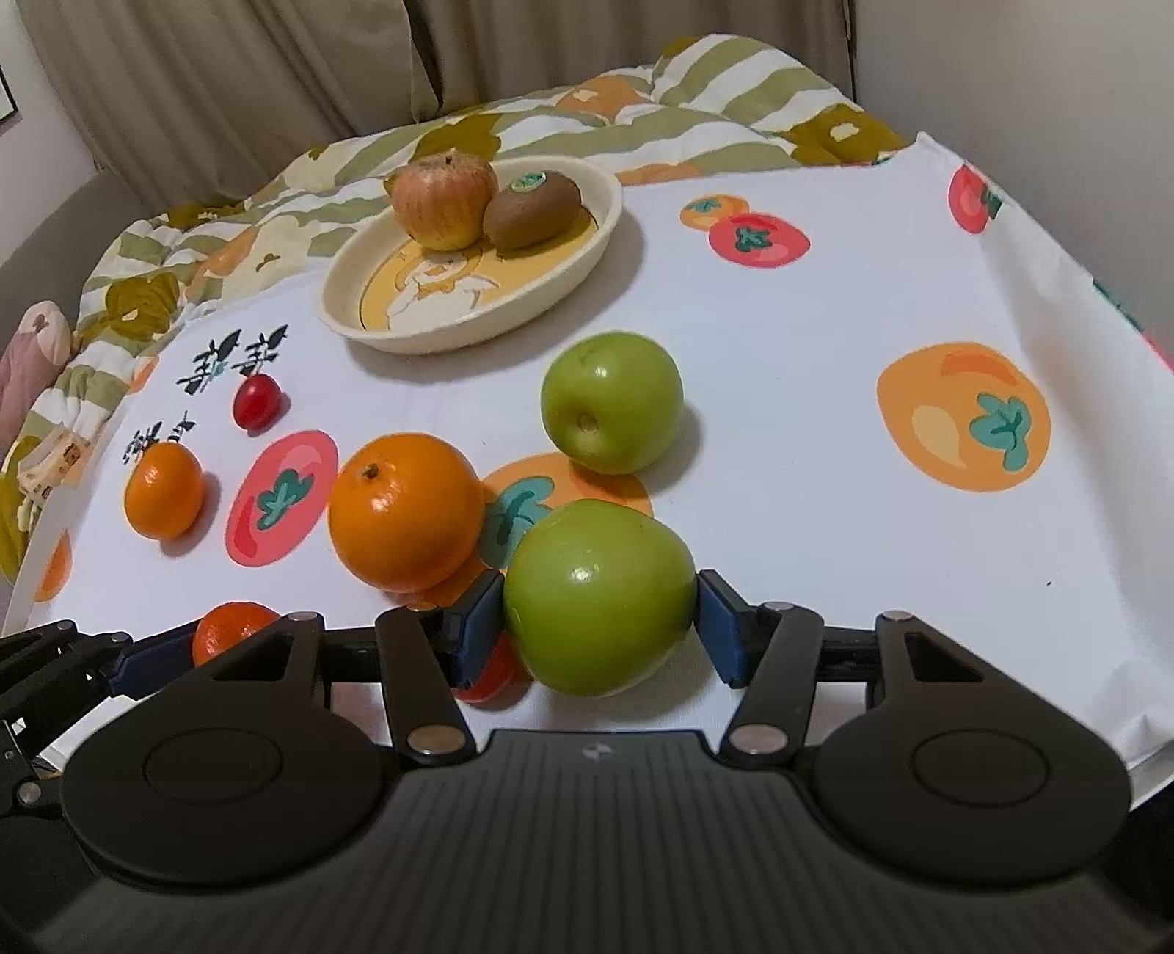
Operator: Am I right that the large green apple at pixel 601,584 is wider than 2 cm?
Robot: yes
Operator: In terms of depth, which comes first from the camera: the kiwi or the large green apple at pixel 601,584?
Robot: large green apple
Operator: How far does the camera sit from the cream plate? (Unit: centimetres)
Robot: 32.7
